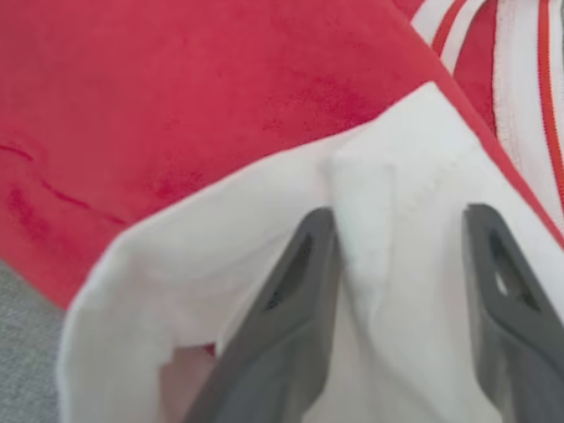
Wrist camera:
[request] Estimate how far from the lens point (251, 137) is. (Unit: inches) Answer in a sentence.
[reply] Point (251, 137) sits 5.7 in from the camera.
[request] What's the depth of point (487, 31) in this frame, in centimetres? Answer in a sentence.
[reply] From where the picture was taken, point (487, 31) is about 17.5 cm away.
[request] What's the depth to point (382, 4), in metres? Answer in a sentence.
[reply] Point (382, 4) lies at roughly 0.141 m from the camera.
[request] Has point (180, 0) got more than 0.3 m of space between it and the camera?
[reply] no
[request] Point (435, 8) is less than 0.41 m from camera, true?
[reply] yes
